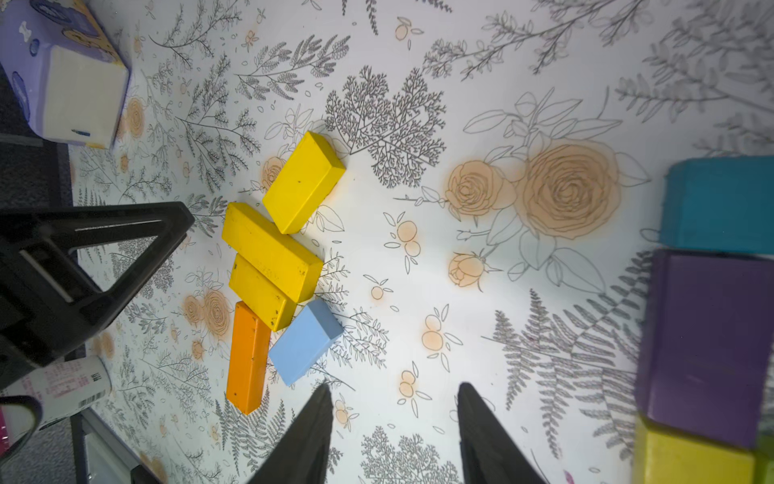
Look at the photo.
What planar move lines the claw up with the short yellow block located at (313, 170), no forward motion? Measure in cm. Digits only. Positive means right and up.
[-4.9, +5.1]

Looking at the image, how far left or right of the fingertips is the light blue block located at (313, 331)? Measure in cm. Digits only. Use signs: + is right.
-5.3

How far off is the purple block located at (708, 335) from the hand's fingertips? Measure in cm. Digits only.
11.2

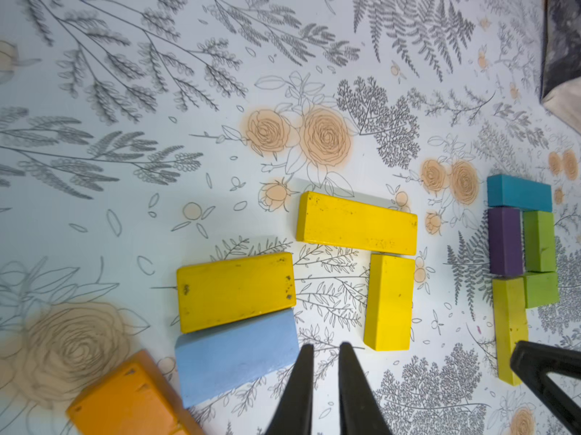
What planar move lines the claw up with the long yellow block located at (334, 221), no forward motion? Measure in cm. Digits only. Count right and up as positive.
[+0.8, +1.4]

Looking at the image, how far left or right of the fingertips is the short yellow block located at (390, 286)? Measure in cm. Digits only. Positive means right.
+4.8

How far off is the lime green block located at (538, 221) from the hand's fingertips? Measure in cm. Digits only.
28.2

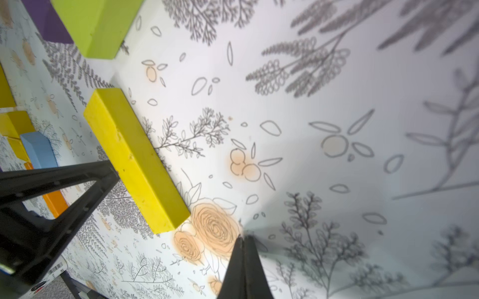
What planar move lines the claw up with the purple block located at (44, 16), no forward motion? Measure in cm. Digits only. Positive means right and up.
[-11.4, +10.9]

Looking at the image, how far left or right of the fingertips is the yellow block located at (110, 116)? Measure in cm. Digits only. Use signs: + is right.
-7.8

